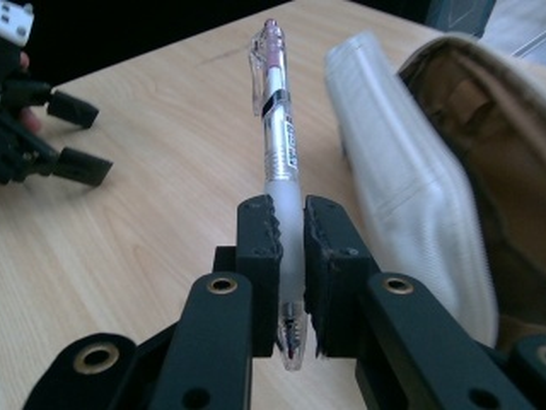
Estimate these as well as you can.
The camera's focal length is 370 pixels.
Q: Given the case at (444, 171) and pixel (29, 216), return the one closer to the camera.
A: The case at (444, 171)
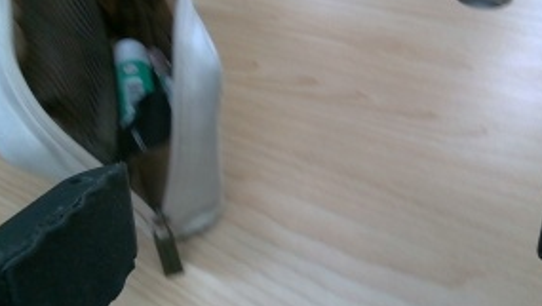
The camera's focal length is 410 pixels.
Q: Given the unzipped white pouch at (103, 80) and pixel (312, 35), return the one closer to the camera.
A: The unzipped white pouch at (103, 80)
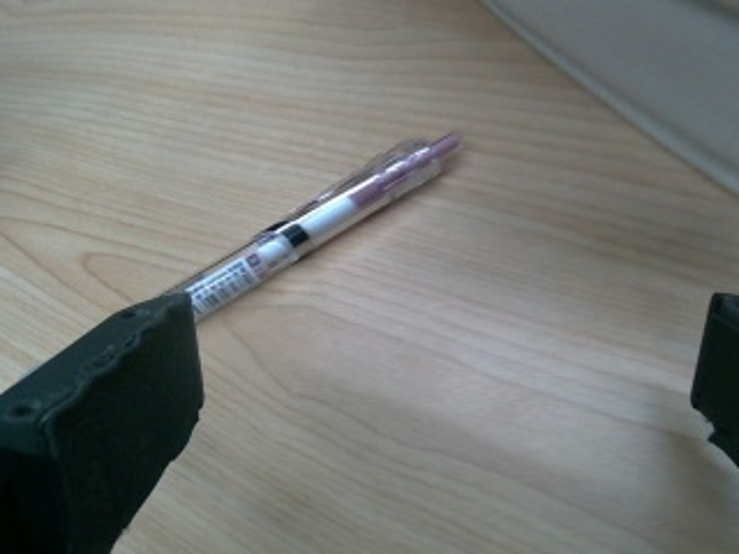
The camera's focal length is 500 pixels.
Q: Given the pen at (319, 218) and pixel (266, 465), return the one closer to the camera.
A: Pixel (266, 465)
